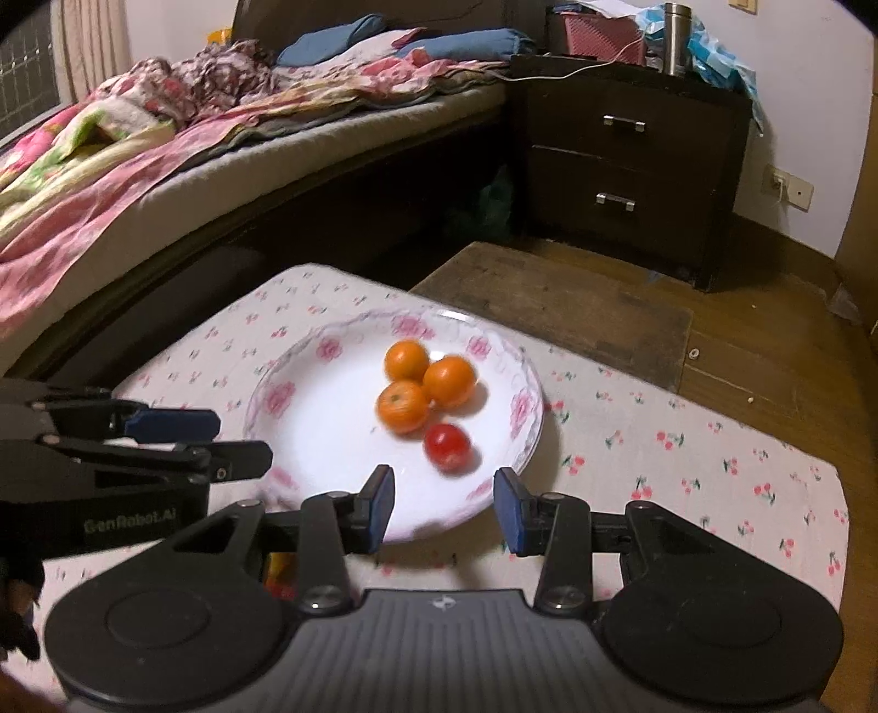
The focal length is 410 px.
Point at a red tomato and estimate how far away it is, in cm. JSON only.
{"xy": [446, 444], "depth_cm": 22.4}
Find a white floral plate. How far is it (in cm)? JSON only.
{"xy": [312, 407], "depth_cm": 27.4}
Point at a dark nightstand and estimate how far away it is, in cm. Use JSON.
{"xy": [629, 157], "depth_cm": 74.2}
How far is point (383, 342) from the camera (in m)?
0.308
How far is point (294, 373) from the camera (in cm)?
27.8
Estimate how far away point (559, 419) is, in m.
0.264
